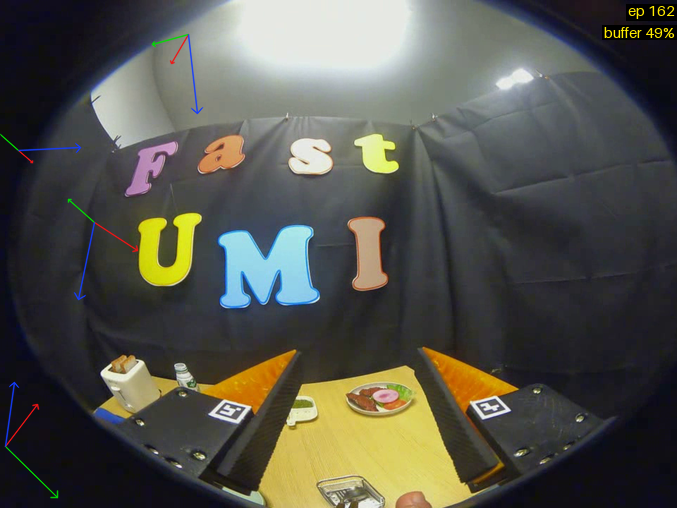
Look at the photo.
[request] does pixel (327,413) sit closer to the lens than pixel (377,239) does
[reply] Yes
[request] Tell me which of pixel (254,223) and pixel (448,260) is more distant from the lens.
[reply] Pixel (448,260) is more distant.
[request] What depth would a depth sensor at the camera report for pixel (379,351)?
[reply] The camera is 0.73 metres from pixel (379,351).
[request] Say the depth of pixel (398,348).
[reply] The depth is 0.75 metres.
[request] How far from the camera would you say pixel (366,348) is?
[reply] Close to 0.72 metres.
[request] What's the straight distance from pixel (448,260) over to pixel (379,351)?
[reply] Roughly 0.46 metres.
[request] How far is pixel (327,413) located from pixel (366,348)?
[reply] Approximately 0.31 metres.
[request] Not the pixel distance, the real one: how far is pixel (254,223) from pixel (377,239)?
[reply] Around 0.41 metres.
